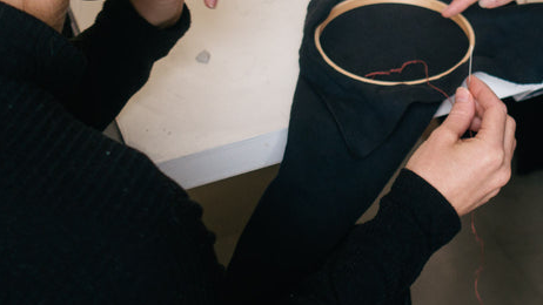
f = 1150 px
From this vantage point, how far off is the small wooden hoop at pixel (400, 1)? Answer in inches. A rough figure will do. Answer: 49 in
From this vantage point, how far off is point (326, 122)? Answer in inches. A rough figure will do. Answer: 43 in
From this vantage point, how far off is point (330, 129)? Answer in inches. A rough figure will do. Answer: 43 in
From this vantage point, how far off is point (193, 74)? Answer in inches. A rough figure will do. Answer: 46 in
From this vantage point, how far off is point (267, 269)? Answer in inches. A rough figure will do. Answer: 44 in
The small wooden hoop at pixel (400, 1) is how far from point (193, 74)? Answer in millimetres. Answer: 230 mm
